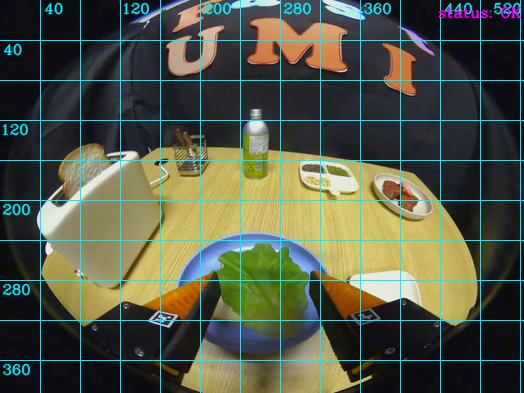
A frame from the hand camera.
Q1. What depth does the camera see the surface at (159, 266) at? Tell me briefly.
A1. The camera is 23.0 centimetres from the surface at (159, 266).

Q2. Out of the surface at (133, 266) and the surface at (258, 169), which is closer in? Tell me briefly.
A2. That would be the surface at (133, 266).

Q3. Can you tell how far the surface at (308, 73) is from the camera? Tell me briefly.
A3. Approximately 46.9 centimetres.

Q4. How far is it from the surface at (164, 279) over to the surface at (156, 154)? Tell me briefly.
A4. It comes to 61.0 centimetres.

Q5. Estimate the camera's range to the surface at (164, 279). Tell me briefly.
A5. About 21.2 centimetres from the camera.

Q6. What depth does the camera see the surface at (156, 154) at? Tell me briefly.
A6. It's 62.6 centimetres away.

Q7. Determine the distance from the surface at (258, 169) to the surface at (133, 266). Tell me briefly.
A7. I get 37.1 centimetres.

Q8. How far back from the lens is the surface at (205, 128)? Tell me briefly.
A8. I'd say 73.4 centimetres.

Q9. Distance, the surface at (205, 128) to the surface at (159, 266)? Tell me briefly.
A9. Straight line: 70.5 centimetres.

